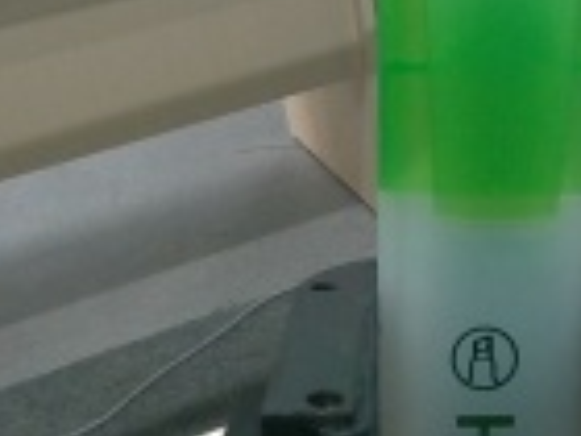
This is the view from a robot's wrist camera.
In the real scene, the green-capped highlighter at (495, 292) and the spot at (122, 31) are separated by 1.503 m, point to point.
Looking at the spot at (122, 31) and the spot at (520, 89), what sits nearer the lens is the spot at (520, 89).
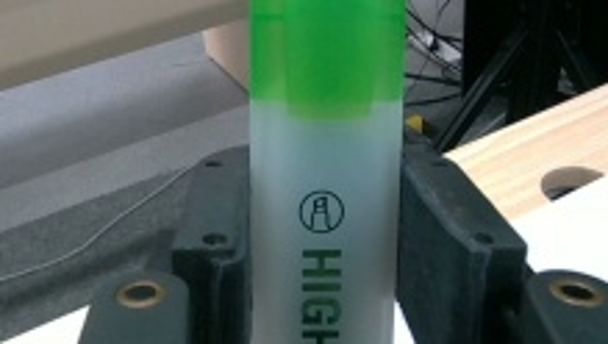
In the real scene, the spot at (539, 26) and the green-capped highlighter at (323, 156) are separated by 1.396 m, point to point.
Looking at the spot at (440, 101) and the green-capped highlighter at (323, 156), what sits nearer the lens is the green-capped highlighter at (323, 156).
